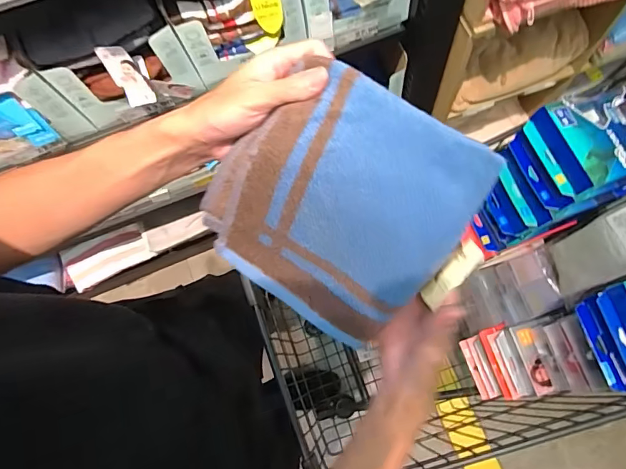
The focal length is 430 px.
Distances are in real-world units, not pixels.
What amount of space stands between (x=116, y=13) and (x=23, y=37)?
0.12m

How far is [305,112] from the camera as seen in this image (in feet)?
1.02

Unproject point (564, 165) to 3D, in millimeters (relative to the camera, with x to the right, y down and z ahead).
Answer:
(349, -96, 559)

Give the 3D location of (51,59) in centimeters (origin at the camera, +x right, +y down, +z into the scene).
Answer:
(-37.0, -25.0, 64.7)

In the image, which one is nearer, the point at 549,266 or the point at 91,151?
the point at 91,151

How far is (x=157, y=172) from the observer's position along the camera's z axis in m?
0.37

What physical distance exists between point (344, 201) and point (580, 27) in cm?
105.5

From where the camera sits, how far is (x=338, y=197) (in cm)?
30.0

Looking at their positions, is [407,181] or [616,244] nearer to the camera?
[407,181]

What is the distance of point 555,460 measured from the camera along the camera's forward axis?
1.36 m

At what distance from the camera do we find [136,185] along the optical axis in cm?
37.2

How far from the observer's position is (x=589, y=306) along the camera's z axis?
1.830 feet

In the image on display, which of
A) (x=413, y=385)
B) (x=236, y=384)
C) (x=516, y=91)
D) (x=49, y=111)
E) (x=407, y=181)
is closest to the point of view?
(x=407, y=181)

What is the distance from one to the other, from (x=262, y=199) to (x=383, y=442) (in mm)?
217

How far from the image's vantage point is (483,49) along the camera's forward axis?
1.03 meters

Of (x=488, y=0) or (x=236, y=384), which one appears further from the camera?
(x=488, y=0)

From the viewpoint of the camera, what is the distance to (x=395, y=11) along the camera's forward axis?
2.514ft

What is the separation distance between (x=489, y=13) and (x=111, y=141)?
72.9 centimetres

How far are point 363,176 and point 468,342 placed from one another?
66.7 cm

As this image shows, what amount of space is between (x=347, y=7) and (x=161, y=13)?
0.981ft

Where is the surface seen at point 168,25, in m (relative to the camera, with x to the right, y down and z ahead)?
(-0.210, -0.308, 0.649)

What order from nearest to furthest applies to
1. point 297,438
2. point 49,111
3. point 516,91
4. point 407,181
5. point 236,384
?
point 407,181 < point 236,384 < point 297,438 < point 49,111 < point 516,91

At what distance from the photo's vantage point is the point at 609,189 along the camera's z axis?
0.59 metres
